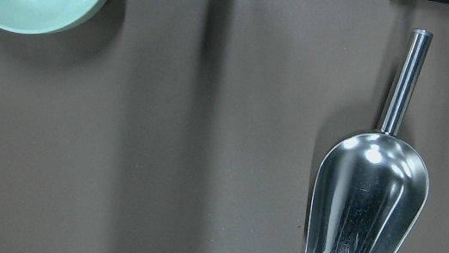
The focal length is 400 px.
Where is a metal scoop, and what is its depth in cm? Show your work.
Pixel: (372, 180)
Opposite edges: (347, 138), (428, 178)
Apparent size = sqrt((428 - 347)**2 + (178 - 138)**2) = 90 px
Physical size ~ 7.7 cm
Depth = focal length * physical size / apparent size = 400 * 7.7 / 90 = 34.2 cm
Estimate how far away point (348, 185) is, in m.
0.355
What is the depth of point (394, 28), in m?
0.393
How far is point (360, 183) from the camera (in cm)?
35.5
